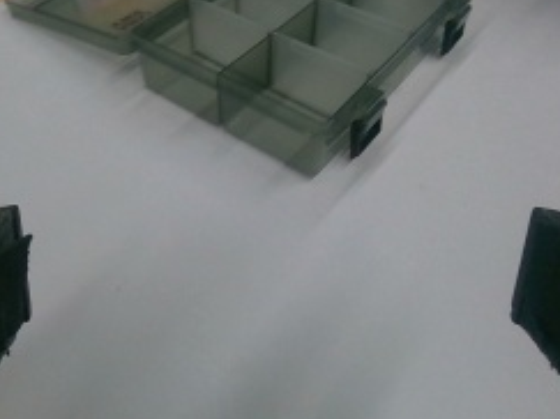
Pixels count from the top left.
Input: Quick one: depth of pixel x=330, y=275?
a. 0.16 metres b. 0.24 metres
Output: b
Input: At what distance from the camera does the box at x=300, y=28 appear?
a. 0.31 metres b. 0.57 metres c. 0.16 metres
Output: a
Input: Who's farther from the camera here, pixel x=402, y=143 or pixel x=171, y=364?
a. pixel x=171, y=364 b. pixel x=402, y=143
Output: b
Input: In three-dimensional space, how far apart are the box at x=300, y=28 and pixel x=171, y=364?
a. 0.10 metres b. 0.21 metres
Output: b
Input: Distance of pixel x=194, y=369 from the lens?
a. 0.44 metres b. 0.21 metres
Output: b
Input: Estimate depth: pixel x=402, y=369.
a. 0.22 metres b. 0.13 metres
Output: a
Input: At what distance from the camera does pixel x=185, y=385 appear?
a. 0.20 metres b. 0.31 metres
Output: a
